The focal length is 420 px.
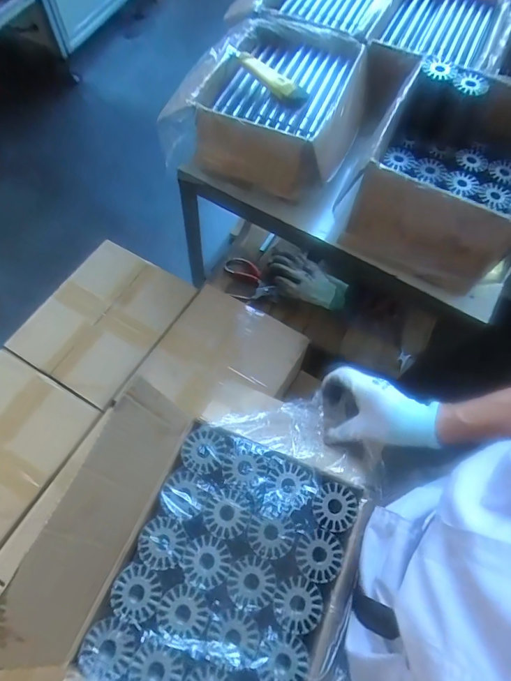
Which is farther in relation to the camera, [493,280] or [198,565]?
[493,280]

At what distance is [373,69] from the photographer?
0.67m

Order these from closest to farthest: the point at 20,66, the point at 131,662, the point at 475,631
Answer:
the point at 475,631
the point at 131,662
the point at 20,66

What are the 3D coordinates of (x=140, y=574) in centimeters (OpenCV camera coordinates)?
(-12.3, 25.1, 44.7)

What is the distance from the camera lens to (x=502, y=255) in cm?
56.9

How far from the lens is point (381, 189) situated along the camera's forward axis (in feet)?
1.80

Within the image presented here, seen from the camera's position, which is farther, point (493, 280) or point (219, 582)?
point (493, 280)

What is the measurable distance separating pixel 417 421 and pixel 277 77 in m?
0.56

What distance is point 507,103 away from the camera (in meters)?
0.63

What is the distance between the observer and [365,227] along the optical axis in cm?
61.3

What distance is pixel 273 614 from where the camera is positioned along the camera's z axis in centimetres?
43.9

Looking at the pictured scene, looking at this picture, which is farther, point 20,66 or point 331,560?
point 20,66

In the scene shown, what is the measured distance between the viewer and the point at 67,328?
0.74m

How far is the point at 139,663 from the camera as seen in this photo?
1.357 feet

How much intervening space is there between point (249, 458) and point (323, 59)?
68.5 centimetres

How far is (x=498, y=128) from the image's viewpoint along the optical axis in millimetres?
647

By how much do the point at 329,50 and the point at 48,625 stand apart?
885mm

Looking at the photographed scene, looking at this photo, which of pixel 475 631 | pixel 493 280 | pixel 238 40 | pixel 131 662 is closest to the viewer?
pixel 475 631

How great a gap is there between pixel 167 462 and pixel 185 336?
11.60 inches

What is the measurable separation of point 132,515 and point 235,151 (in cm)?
53.2

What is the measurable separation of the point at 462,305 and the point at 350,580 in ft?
1.45

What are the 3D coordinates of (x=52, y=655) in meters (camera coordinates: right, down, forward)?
(-0.192, 0.298, 0.395)

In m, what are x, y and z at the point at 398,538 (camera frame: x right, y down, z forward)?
(0.141, 0.195, 0.412)
